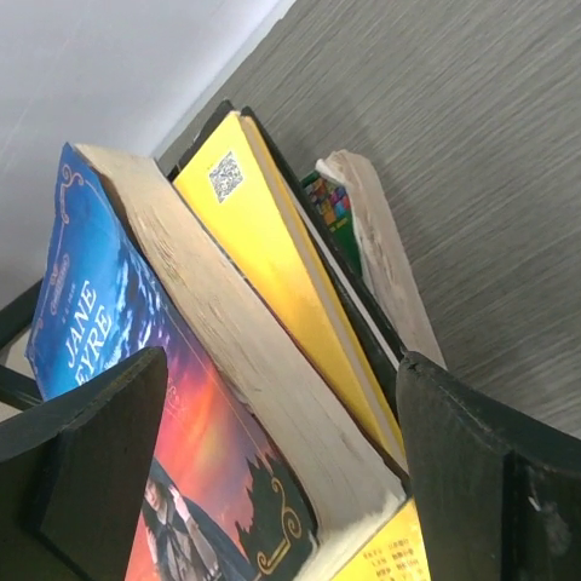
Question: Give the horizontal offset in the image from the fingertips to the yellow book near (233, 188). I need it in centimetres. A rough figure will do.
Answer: left by 2

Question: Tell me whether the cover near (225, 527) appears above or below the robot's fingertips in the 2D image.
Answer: below

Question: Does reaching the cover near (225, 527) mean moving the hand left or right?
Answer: left

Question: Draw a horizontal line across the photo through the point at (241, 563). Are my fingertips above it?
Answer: yes

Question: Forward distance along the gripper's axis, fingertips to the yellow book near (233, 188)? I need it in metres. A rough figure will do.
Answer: 0.10

